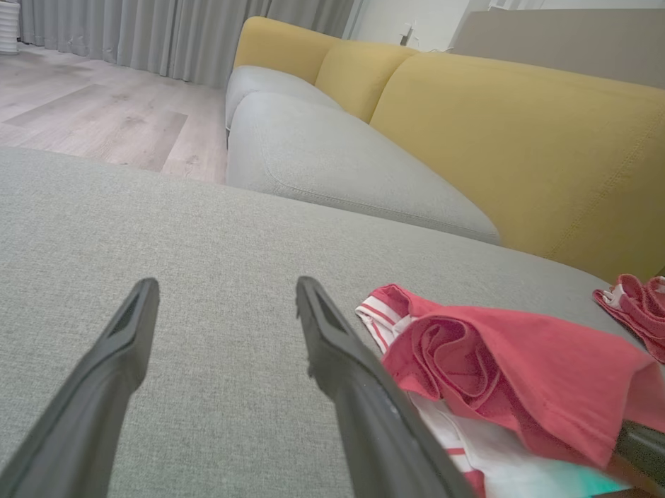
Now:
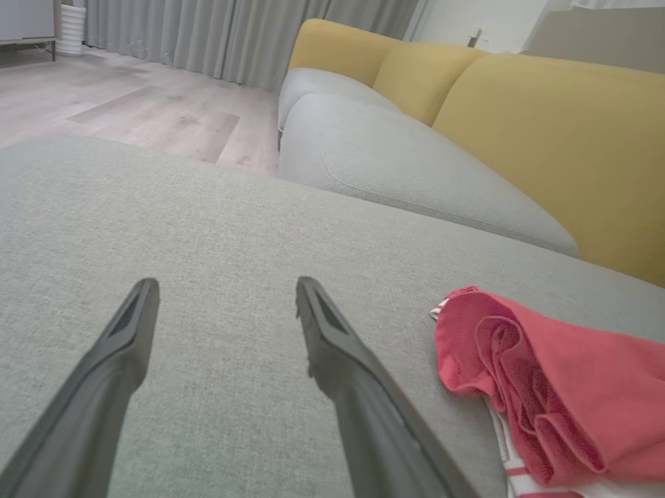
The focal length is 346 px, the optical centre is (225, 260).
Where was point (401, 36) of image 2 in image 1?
[340, 33]
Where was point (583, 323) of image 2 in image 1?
[493, 308]
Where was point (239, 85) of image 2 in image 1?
[186, 82]
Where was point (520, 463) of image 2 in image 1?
hidden
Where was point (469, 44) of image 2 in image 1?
[401, 43]
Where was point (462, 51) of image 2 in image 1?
[395, 50]
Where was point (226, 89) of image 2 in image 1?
[173, 87]
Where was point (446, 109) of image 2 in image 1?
[381, 106]
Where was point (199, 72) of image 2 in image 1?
[144, 69]
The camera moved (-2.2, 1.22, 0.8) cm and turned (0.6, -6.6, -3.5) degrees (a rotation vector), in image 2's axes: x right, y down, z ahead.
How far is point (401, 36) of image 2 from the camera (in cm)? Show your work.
In image 1: (340, 33)
Lens distortion: small
Corrected for the turn = (340, 33) rotated by (-0.6, 6.6, 3.5) degrees = (400, 36)
Shift in x = 400 - 401 = -1 px, too small to triangulate
Depth by eye ≈ 302.3 cm
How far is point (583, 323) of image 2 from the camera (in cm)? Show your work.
In image 1: (493, 308)
Lens distortion: too large to triangulate
Depth by eye ≈ 29.9 cm
